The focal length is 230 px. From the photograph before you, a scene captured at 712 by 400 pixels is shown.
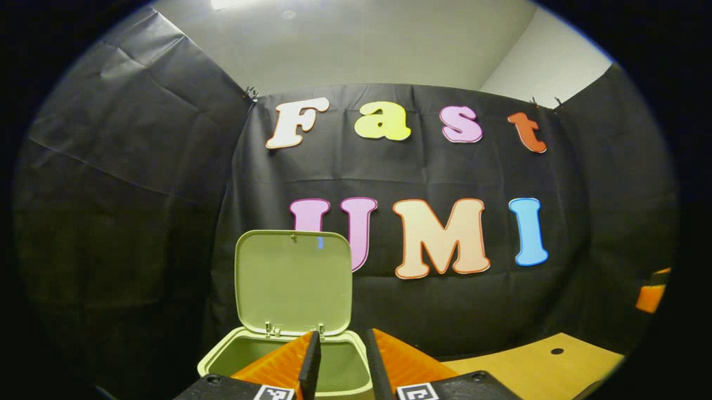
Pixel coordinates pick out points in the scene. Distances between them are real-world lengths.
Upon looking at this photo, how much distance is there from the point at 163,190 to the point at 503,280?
1.235 meters

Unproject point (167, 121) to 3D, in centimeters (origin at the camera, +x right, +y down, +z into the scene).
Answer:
(-64.2, -33.8, 51.7)

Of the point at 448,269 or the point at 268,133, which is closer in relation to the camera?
the point at 448,269

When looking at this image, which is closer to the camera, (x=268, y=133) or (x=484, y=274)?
(x=484, y=274)

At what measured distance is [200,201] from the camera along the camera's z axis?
2.376 ft

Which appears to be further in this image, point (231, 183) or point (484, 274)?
point (231, 183)

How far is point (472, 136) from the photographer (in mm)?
825

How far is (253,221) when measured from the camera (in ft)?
2.701

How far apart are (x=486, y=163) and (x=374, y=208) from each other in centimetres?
50.7

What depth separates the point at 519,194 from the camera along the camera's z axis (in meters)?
0.716

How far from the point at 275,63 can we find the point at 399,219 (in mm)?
2097

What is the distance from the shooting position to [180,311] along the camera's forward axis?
532mm

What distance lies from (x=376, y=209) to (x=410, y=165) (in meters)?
0.239

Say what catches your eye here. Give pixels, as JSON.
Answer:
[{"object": "pale green bin", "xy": [322, 387]}]

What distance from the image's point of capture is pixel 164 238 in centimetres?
53.3

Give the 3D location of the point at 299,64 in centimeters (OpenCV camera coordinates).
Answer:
(-51.7, -151.8, 173.8)

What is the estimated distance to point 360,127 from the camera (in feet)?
2.958

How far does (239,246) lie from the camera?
1.010 feet
